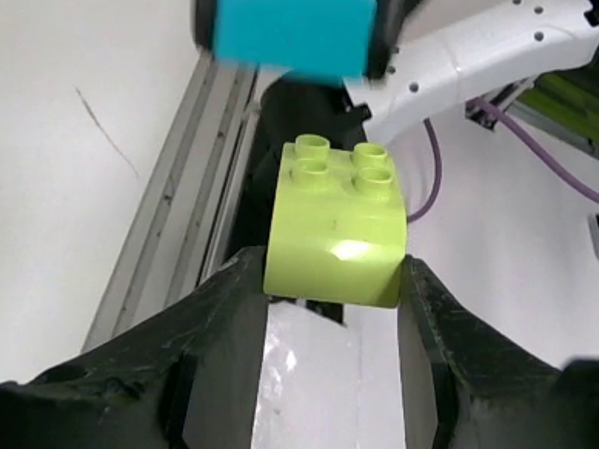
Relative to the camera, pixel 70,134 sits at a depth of 51 centimetres.
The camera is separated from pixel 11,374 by 40 centimetres.
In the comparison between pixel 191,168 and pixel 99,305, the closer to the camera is pixel 99,305.
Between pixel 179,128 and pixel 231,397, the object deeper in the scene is pixel 179,128.
